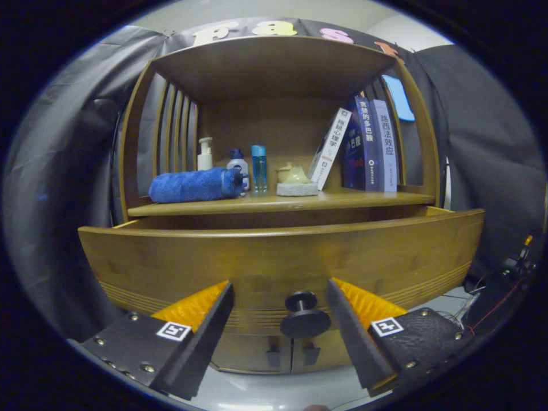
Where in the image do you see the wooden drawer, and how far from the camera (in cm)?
[281,257], 14.4 cm

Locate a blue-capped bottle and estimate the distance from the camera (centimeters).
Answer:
(237,162), 50.2 centimeters

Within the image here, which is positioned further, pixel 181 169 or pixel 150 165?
pixel 150 165

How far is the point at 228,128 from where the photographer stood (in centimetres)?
55.8

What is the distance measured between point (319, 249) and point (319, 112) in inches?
23.40

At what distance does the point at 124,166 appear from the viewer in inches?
8.99

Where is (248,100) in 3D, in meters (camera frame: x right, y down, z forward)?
(-0.092, -0.415, 0.545)

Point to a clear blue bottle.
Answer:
(259,166)

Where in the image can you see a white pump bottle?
[205,153]

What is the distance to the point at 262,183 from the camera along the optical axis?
1.676 feet

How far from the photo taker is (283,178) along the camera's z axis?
482 mm

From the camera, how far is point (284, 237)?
0.468ft

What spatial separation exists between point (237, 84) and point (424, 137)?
50.1 cm

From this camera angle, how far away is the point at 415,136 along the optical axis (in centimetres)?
60.7

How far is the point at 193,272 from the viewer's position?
14.6 cm

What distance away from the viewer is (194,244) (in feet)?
0.472

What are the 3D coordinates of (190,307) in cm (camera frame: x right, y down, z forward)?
(-5.5, 7.5, 9.4)

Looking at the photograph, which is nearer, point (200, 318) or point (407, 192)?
point (200, 318)

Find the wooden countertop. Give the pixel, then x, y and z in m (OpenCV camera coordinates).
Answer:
[366, 200], at (0.136, -0.010, 0.251)

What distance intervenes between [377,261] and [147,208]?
330 mm

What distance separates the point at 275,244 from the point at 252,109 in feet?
1.902

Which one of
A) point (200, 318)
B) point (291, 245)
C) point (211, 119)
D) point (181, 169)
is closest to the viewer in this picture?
point (200, 318)

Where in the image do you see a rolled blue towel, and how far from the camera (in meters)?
(194, 186), 0.290 meters
